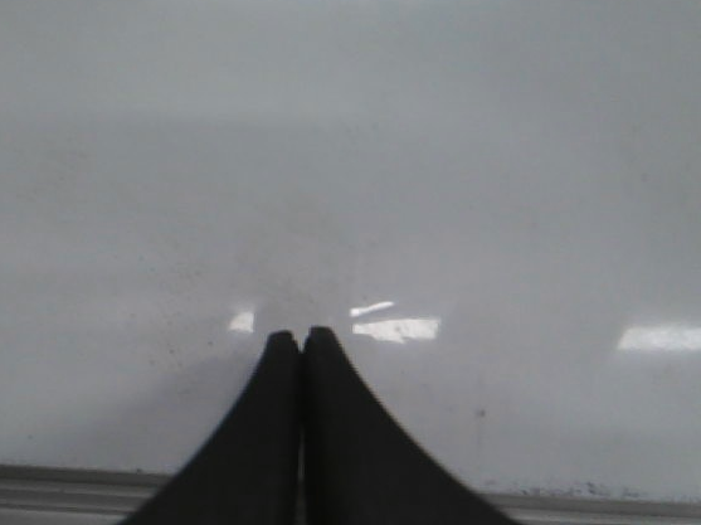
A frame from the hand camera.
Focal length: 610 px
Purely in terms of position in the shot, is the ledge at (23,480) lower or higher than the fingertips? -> Lower
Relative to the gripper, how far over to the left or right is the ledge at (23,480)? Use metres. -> Left by 0.062 metres
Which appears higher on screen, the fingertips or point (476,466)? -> The fingertips
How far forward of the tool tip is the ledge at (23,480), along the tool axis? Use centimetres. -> 1.0 centimetres
